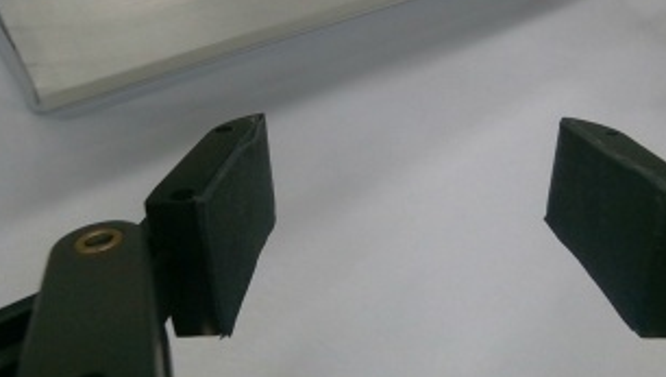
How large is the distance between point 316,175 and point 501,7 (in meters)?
0.194

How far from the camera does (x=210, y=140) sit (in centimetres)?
9.7

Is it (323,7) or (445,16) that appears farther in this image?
(445,16)

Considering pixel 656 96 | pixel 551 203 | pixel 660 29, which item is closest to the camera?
pixel 551 203

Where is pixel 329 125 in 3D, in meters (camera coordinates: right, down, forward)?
(-0.001, -0.032, 0.238)

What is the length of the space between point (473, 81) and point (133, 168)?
7.34 inches

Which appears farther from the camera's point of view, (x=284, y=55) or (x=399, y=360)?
(x=284, y=55)

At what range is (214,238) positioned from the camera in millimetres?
81

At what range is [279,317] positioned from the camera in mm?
187

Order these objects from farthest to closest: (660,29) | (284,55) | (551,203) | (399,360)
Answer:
(660,29) > (284,55) > (399,360) > (551,203)

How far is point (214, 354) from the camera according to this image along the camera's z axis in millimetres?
177

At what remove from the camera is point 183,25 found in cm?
23.8

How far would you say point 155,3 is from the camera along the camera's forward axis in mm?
243

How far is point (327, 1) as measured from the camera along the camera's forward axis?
26.3 centimetres

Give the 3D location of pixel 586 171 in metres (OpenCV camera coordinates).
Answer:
(0.052, -0.003, 0.091)

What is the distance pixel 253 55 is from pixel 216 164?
0.180 metres

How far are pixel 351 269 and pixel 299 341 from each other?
3.6cm

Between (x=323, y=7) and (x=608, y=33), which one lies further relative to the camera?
(x=608, y=33)

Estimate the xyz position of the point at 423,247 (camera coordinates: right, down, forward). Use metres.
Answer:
(0.041, 0.026, 0.211)

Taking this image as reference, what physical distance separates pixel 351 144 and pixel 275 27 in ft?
0.249

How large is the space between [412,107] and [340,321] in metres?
0.122

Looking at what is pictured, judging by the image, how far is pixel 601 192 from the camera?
0.087m

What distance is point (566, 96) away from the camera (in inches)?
10.87
